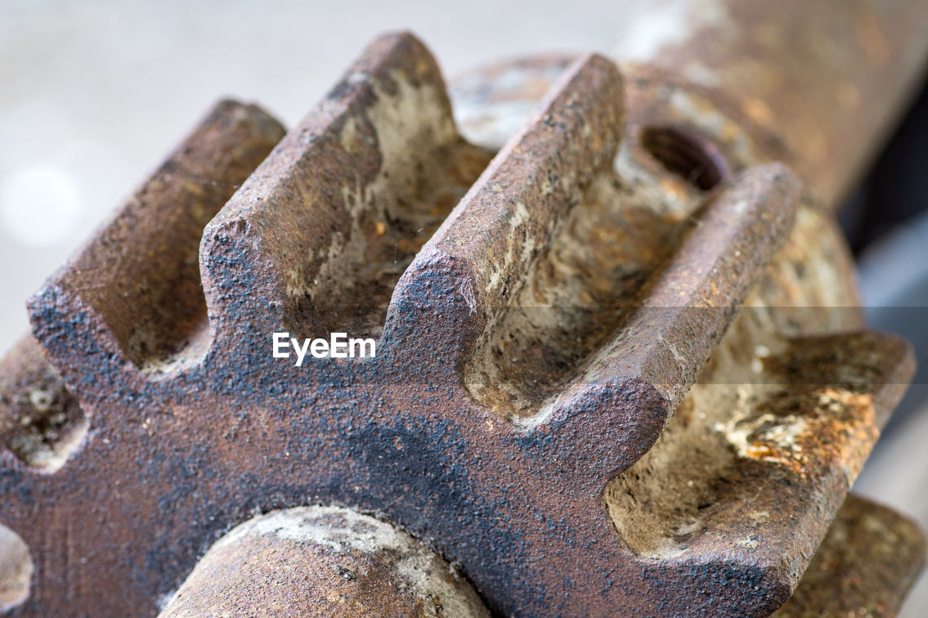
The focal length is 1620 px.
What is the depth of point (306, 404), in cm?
15.2
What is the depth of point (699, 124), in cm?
21.1
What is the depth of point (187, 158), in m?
0.177
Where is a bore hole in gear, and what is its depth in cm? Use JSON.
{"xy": [685, 156], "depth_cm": 20.9}
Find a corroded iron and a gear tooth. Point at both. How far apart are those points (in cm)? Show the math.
Corroded iron: pixel (329, 607), depth ≈ 14.2 cm
Gear tooth: pixel (340, 203), depth ≈ 16.0 cm
Gap across the image ≈ 3.7 cm
Depth gap = 16.0 - 14.2 = 1.8 cm
Distance = sqrt(gap across the image^2 + depth gap^2) = sqrt(3.7^2 + 1.8^2) = 4.1 cm
